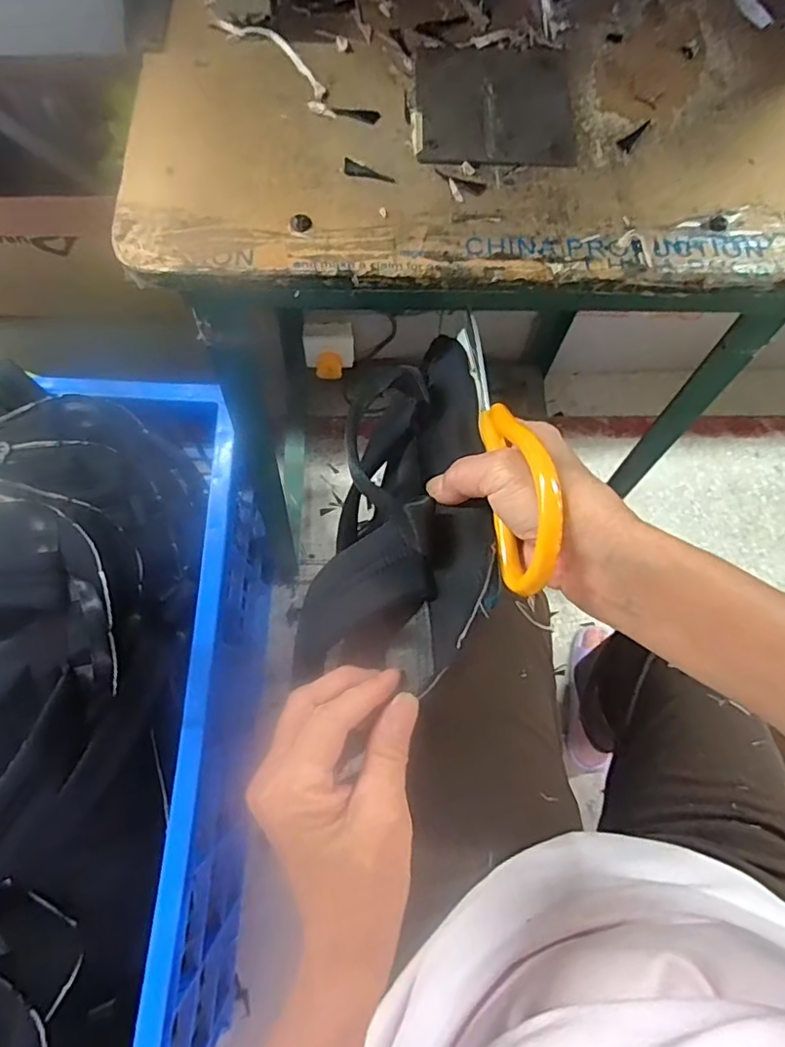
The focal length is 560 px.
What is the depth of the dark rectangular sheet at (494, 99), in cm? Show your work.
Endpoints: (413, 115), (574, 115)
Real span ≈ 10.8 cm
Span in the image = 574 − 413 = 161 px
Depth = focal length × real span / span in the image = 560 × 10.8 / 161 = 37.6 cm
